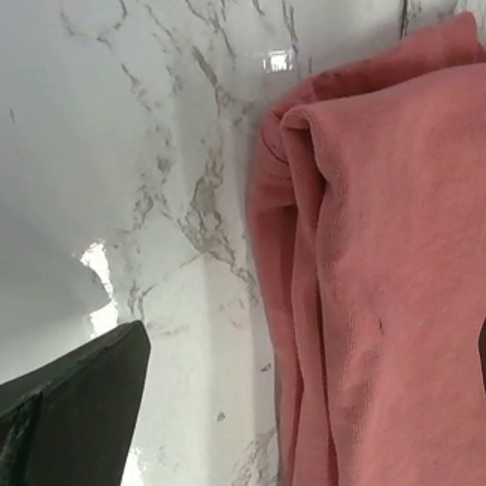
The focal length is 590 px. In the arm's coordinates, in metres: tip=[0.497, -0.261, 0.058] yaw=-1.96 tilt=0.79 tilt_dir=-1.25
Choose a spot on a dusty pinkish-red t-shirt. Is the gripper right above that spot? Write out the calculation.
Dusty pinkish-red t-shirt: at (443, 188)
Going straight down, the gripper lands at: (227, 277)
Gap right in the image ≈ 0.060 m
Gap up in the image ≈ 0.025 m
Image right, in the arm's axes = (cos(yaw), sin(yaw)) = (cos(-1.96), sin(-1.96)) = (-0.379, -0.925)
Image up, in the arm's axes = (-sin(yaw), cos(yaw)) = (0.925, -0.379)
Move = gap right × image right + gap up × image up = 0.060 × (-0.379, -0.925) + 0.025 × (0.925, -0.379) = (0.000, -0.065) m
Target = tip + move = (0.497, -0.261) + (0.000, -0.065) = (0.497, -0.326) m
Distance to move = √(0.000² + (-0.065)²) = 0.065 m
Lined up (within 0.02 m)? 0.065 ≥ 0.02, so no
